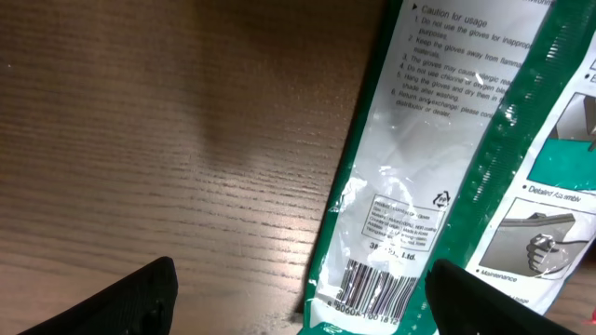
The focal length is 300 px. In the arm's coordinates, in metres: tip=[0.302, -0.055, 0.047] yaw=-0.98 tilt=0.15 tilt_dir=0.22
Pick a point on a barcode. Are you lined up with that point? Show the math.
Barcode: pixel (375, 293)
Spot straight below the gripper: (292, 203)
Offset right in the image ≈ 0.042 m
Offset up in the image ≈ -0.045 m
Image right, in the arm's axes = (cos(yaw), sin(yaw)) = (cos(-0.98), sin(-0.98)) = (0.557, -0.830)
Image up, in the arm's axes = (-sin(yaw), cos(yaw)) = (0.830, 0.557)
Move = offset right · image right + offset up · image up = 0.042 · (0.557, -0.830) + (-0.045) · (0.830, 0.557) = (-0.014, -0.060) m
Goal = tip + move = (0.302, -0.055) + (-0.014, -0.060) = (0.288, -0.115) m
Distance to move = √((-0.014)² + (-0.060)²) = 0.062 m
Lined up (within 0.02 m)? 0.062 ≥ 0.02, so no
